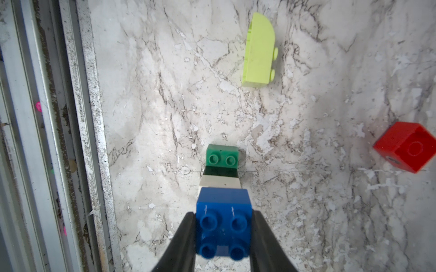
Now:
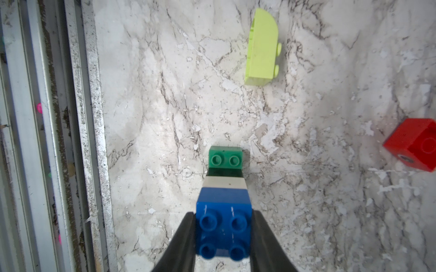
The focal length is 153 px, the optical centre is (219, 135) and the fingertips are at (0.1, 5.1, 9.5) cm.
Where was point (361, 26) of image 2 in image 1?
[358, 29]
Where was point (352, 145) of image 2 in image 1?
[344, 146]
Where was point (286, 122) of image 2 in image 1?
[281, 123]
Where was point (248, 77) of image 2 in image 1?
[245, 80]
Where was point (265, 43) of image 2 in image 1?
[261, 48]
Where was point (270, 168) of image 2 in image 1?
[264, 167]
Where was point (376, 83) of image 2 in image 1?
[370, 87]
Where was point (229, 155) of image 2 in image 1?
[226, 155]
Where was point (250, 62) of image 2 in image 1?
[247, 65]
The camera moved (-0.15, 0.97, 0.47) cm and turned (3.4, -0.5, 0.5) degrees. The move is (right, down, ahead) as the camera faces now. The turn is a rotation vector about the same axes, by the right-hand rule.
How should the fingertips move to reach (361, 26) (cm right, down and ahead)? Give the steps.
Match in image 1: (358, 29)
Lens distortion: small
Without the rotation = (358, 29) rotated by (-3.4, 0.5, -0.5) degrees = (354, 40)
Disparity in y = 40 − 26 = 14 px
Pixels from centre = 40 − 135 = -95 px
Depth = (focal length × move down − pixels from centre × move ahead) / disparity = (153 × 0.97 − (-95) × 0.47) / 14 = (148.41 − (-44.65)) / 14 = 193.06 / 14 = 13.8 cm
Right of the camera ≈ 12.9 cm
Down from the camera ≈ -9.2 cm
Offset = (right, down, depth) − fingertips = (12.9, -9.2, 13.8) − (0.1, 5.1, 9.5) = (12.8, -14.3, 4.3) cm
Between the fingers? no
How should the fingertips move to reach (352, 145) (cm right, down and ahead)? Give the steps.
Match in image 1: (344, 146)
Lens distortion: small
Without the rotation = (344, 146) rotated by (-3.4, 0.5, -0.5) degrees = (347, 154)
Disparity in y = 154 − 145 = 9 px, too small to triangulate
Estimated depth ≈ 15.4 cm
Right of the camera ≈ 13.5 cm
Down from the camera ≈ 0.9 cm
Offset = (right, down, depth) − fingertips = (13.5, 0.9, 15.4) − (0.1, 5.1, 9.5) = (13.4, -4.2, 5.9) cm
Between the fingers? no
